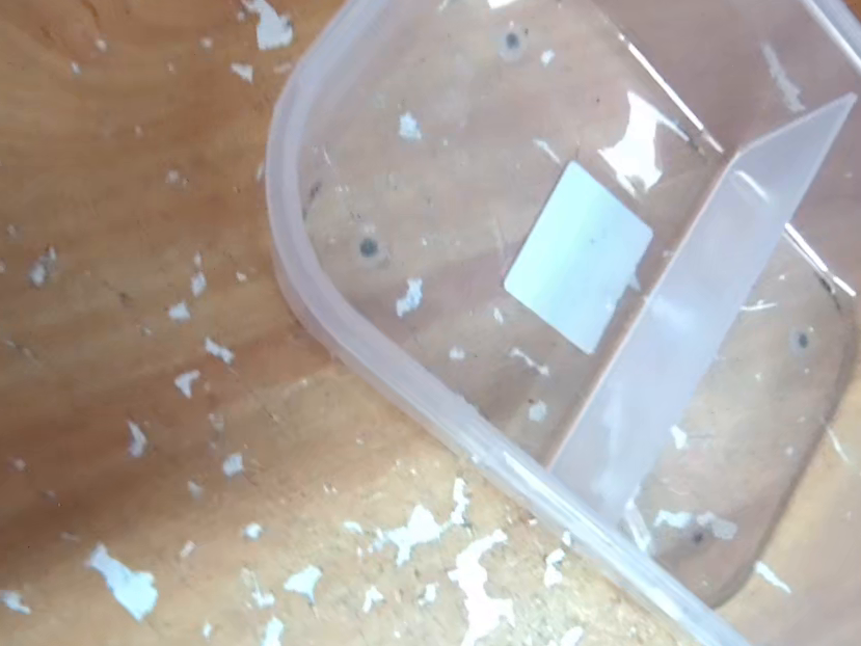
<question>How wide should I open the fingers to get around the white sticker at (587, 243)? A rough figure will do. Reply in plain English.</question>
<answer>The white sticker at (587, 243): about 4 centimetres.</answer>
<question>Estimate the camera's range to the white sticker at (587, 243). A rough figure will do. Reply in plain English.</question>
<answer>It's 21 centimetres away.</answer>
